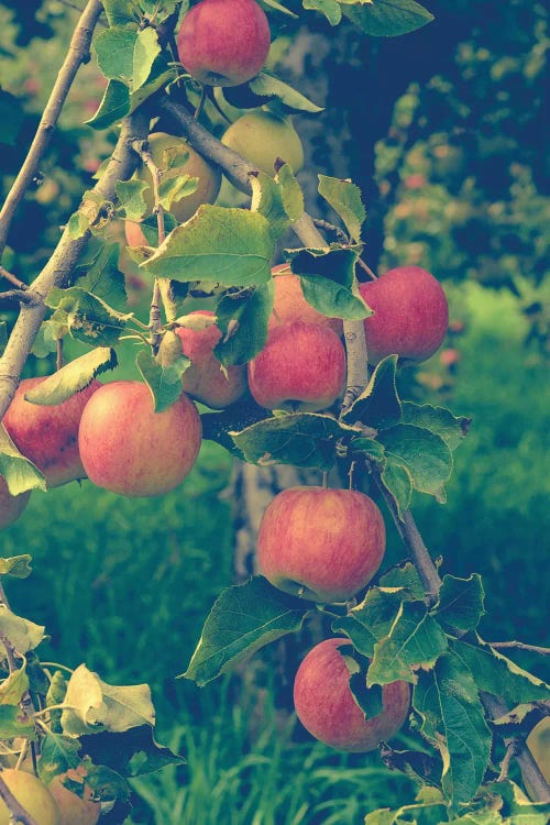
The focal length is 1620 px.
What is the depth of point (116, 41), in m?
0.999
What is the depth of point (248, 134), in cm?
108.9
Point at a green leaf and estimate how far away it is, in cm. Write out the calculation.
Pixel: (454, 725)
Edges: (440, 657), (469, 800)
Apparent size = sqrt((469 - 440)^2 + (800 - 657)^2) = 146 px
Actual size: about 8.1 cm
Distance from the camera = focal length * actual size / apparent size = 1620 * 8.1 / 146 = 89.9 cm
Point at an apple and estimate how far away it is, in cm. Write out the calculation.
Pixel: (320, 542)
Edges: (257, 546), (385, 539)
Apparent size = sqrt((385 - 257)^2 + (546 - 539)^2) = 128 px
Actual size: about 7.6 cm
Distance from the camera = focal length * actual size / apparent size = 1620 * 7.6 / 128 = 96.2 cm
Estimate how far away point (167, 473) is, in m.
0.965
